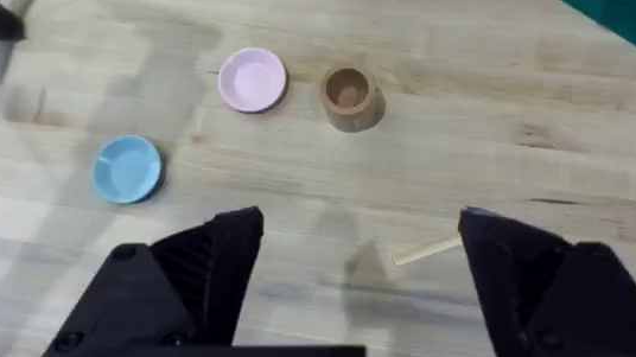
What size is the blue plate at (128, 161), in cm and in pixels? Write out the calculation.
True span ≈ 7.8 cm
Edge pixels: (111, 201), (143, 138)
Span in pixels = √((143 - 111)² + (201 - 138)²) = 71 px
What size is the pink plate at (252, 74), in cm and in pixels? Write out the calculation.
True span ≈ 8.0 cm
Edge pixels: (218, 80), (286, 80)
Span in pixels = 286 - 218 = 68 px
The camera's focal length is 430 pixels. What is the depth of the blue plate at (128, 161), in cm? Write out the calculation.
Distance = focal length · true span / span in pixels = 430 · 7.8 / 71 = 47.2 cm
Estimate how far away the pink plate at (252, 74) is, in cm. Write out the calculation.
Distance = focal length · true span / span in pixels = 430 · 8.0 / 68 = 50.6 cm
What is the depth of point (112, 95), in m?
0.519
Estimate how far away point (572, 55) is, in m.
0.495
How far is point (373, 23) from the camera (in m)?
0.517
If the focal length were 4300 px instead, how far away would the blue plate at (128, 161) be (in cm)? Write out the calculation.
Distance = focal length · true span / span in pixels = 4300 · 7.8 / 71 = 472.4 cm
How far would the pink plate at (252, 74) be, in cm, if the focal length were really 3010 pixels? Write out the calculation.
Distance = focal length · true span / span in pixels = 3010 · 8.0 / 68 = 354.1 cm
